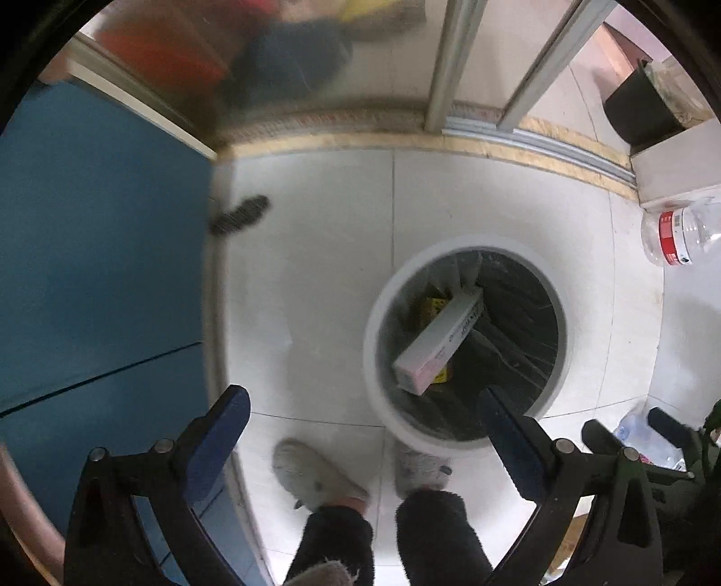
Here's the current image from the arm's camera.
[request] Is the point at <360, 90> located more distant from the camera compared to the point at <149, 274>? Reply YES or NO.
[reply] YES
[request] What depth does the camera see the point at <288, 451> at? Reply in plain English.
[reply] Approximately 0.608 meters.
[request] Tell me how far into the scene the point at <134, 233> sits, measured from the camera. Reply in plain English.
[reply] 0.277 meters or so.
